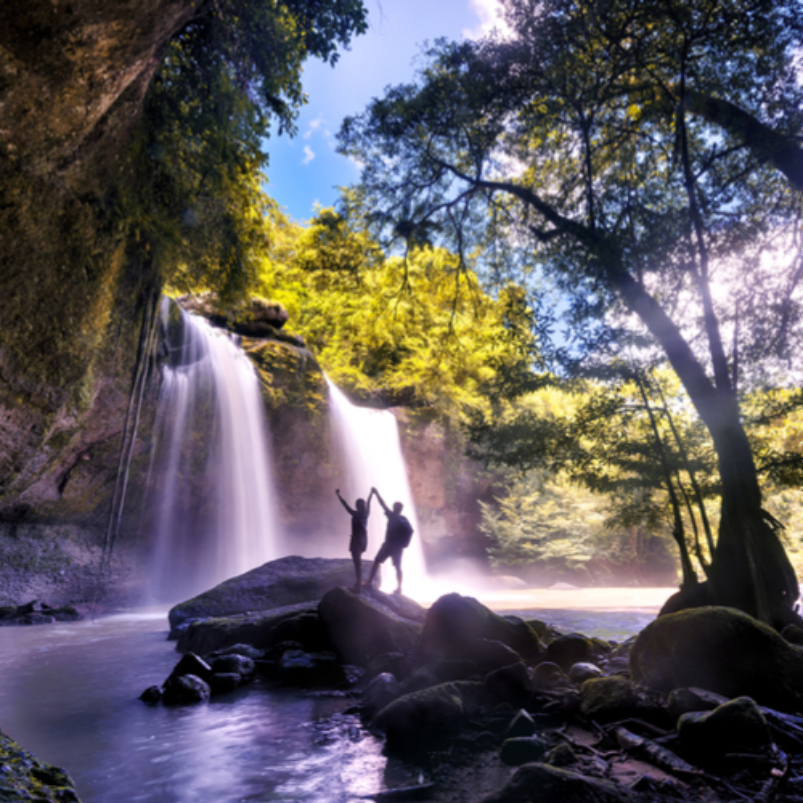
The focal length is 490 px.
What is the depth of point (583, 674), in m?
5.268
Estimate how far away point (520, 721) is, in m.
3.774
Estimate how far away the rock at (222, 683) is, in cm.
534.4
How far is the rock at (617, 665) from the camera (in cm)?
578.5
